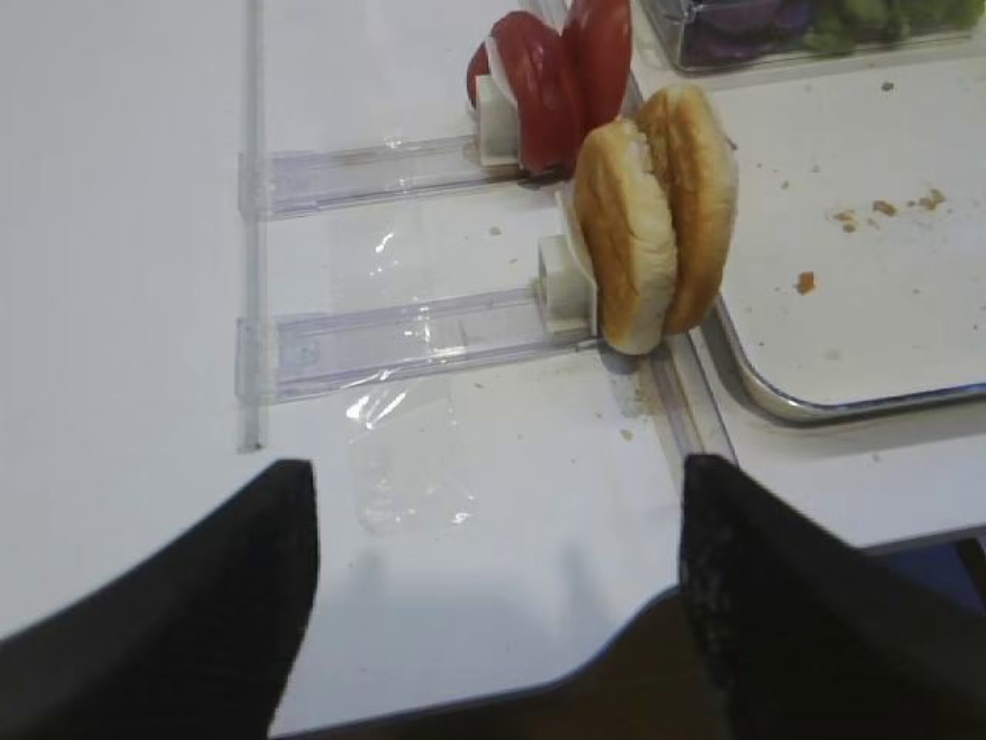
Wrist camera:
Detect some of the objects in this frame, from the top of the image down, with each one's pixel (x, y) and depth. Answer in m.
green vegetable: [829, 33]; 0.421 m
red toy vegetable: [596, 37]; 0.329 m
purple vegetable: [704, 43]; 0.410 m
red toy vegetable: [479, 65]; 0.369 m
red toy vegetable: [544, 82]; 0.336 m
bread bun: [694, 162]; 0.252 m
bread bun: [621, 208]; 0.262 m
white tray: [855, 281]; 0.339 m
clear plastic rail: [310, 355]; 0.325 m

